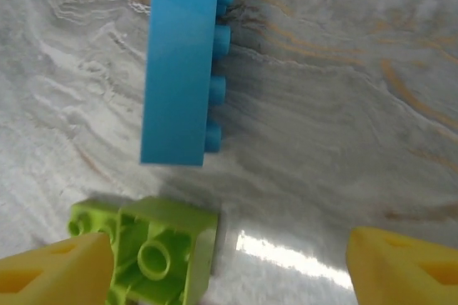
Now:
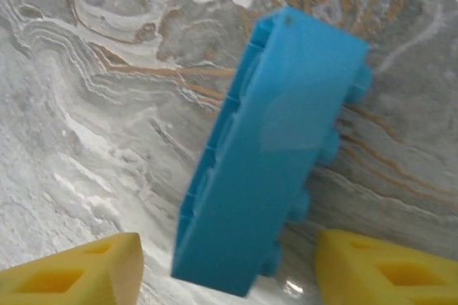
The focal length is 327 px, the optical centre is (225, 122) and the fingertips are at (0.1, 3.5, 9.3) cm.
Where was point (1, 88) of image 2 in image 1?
out of view
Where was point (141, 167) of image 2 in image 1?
[104, 74]
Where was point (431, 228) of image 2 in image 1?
[317, 79]
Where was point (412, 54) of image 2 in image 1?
out of view
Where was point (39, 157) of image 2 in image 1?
[20, 82]
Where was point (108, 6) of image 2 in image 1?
out of view
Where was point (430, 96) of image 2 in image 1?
out of view
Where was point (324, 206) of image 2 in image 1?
[243, 76]
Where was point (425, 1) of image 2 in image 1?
out of view
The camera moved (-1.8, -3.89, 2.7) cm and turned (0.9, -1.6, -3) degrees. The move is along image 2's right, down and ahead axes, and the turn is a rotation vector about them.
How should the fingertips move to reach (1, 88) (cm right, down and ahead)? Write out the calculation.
In image 1: out of view, so can't triangulate
Estimated depth ≈ 15.3 cm
Right of the camera = (x − centre x) × depth / focal length = (1 − 225) × 15.3 / 327 = -10.5 cm
Down from the camera = (y − centre y) × depth / focal length = (88 − 122) × 15.3 / 327 = -1.6 cm
Offset = (right, down, depth) − fingertips = (-10.5, -1.6, 15.3) − (0.1, 3.5, 9.3) = (-10.6, -5.1, 6.0) cm
Between the fingers? no
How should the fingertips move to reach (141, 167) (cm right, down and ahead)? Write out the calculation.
In image 1: (104, 74)
Lens distortion: small
Without the rotation = (104, 74) rotated by (-0.9, 1.6, 3) degrees = (117, 74)
Shift in y = 74 − 167 = -93 px
Pixels from centre = 74 − 122 = -48 px
Depth = (focal length × move down − pixels from centre × move ahead) / shift = (327 × (-3.89) − (-48) × 2.7) / (-93) = (-1272.03 − (-129.6)) / (-93) = -1142.43 / (-93) = 12.3 cm
Right of the camera = (x − centre x) × depth / focal length = (141 − 225) × 12.3 / 327 = -3.2 cm
Down from the camera = (y − centre y) × depth / focal length = (167 − 122) × 12.3 / 327 = 1.7 cm
Offset = (right, down, depth) − fingertips = (-3.2, 1.7, 12.3) − (0.1, 3.5, 9.3) = (-3.3, -1.8, 3.0) cm
Between the fingers? no
